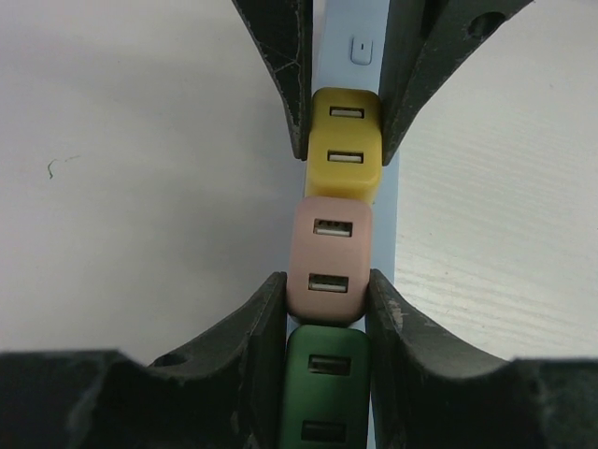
Prompt: Suppose you tipped the photo onto its side so its top edge faced right. Which of the light blue power strip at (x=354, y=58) or the yellow plug would sit nearer the left edge?
Response: the yellow plug

Prompt: At a constant speed, which of the yellow plug or the light blue power strip would the camera reach later if heading straight for it?
Response: the light blue power strip

